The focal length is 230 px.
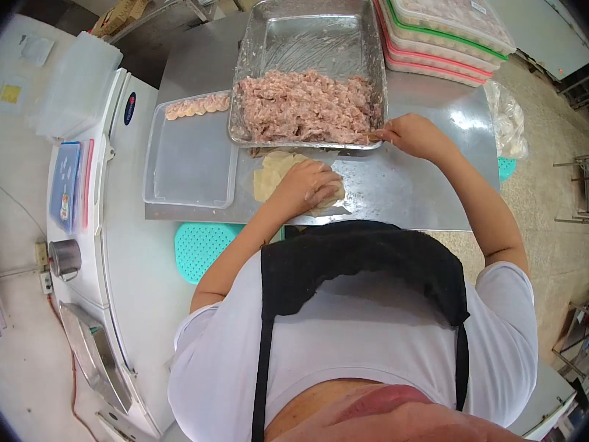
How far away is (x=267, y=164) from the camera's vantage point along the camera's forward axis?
509mm

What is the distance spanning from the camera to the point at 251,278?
0.251m

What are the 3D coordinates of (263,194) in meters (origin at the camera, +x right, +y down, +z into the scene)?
(-0.072, -0.062, 0.512)

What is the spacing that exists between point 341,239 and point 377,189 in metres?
0.250

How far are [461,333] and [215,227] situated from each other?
2.678ft

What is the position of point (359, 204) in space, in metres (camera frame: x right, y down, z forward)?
(0.142, -0.036, 0.480)

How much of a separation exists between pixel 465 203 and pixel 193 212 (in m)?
0.606

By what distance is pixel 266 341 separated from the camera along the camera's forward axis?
181 mm

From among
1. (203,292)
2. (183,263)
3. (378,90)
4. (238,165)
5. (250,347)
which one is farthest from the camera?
(183,263)

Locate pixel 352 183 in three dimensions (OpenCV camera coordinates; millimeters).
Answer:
(127, -83, 483)

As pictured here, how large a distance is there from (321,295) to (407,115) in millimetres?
312

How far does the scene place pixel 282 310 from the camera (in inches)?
8.02

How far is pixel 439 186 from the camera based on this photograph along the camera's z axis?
45.1 cm

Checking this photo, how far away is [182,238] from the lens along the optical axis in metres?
0.843

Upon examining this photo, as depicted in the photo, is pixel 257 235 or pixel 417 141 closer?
pixel 417 141

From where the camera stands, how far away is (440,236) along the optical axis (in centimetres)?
122.0

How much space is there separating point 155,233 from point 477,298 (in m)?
1.052

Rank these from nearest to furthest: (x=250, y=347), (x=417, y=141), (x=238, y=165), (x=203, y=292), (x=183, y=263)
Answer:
(x=250, y=347) < (x=417, y=141) < (x=203, y=292) < (x=238, y=165) < (x=183, y=263)

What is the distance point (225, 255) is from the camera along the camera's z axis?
380mm

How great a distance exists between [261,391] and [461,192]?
14.40 inches

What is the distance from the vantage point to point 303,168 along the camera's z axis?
401 mm

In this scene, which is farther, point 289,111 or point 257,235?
point 289,111

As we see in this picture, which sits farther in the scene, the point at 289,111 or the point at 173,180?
the point at 173,180
